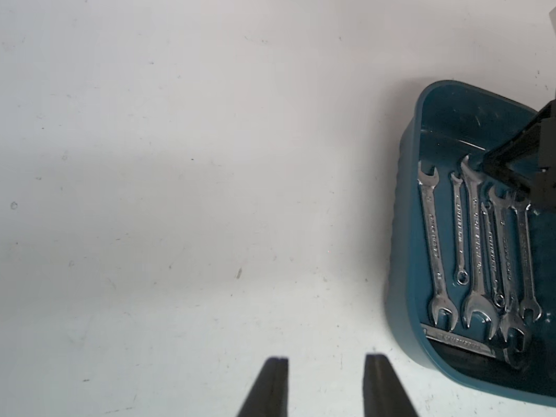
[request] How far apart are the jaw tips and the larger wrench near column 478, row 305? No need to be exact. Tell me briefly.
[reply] About 26 cm straight-line.
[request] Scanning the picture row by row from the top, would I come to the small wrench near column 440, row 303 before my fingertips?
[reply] Yes.
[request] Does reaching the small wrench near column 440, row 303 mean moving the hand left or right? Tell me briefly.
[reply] For the small wrench near column 440, row 303, it's right.
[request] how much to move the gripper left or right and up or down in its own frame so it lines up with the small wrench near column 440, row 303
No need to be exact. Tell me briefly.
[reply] Move the gripper 9 cm right and 14 cm down.
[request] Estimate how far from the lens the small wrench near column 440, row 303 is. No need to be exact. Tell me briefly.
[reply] Close to 30 cm.
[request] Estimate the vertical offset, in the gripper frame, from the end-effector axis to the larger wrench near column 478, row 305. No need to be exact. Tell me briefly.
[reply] Go 15 cm down.
